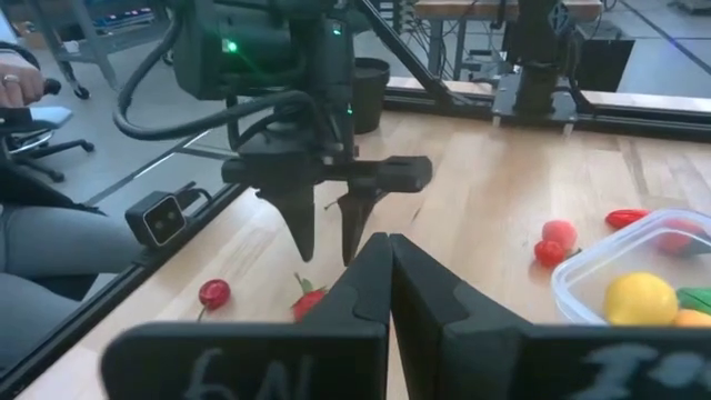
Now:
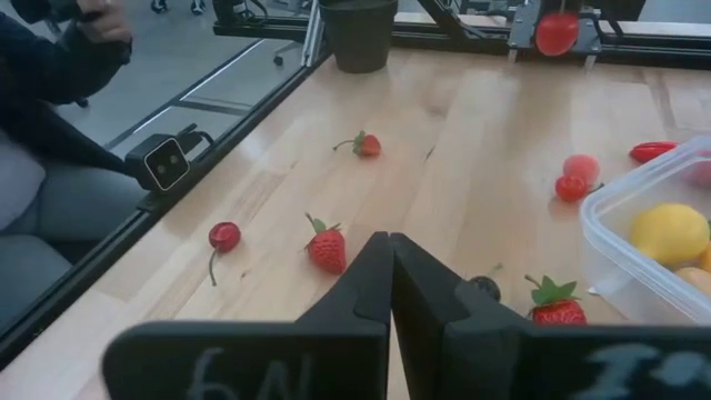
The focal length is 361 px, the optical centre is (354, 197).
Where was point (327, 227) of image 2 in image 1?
[314, 288]
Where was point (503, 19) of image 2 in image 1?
[489, 86]
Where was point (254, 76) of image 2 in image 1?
hidden
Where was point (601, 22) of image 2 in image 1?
[579, 92]
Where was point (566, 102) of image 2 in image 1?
[546, 167]
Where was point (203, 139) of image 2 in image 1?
[201, 195]
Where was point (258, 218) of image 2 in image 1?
[248, 276]
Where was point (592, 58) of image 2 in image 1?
[570, 126]
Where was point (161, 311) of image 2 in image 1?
hidden
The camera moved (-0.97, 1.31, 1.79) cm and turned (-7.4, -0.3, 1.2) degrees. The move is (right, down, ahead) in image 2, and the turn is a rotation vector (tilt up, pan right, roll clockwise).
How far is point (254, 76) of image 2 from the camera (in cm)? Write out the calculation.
Match in image 1: hidden, so can't triangulate
Depth by eye ≈ 261.2 cm
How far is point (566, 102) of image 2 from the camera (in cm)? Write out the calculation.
Match in image 1: (546, 167)
Lens distortion: small
Corrected for the turn = (546, 167) rotated by (7.4, 0.3, -1.2) degrees = (551, 115)
Disparity in x = 551 − 566 = -15 px
Pixels from centre = 551 − 354 = 197 px
Depth = (focal length × move right − pixels from centre × move ahead) / disparity = (361 × (-0.97) − 197 × 1.79) / (-15) = (-350.17 − 352.63) / (-15) = -702.8 / (-15) = 46.9 cm
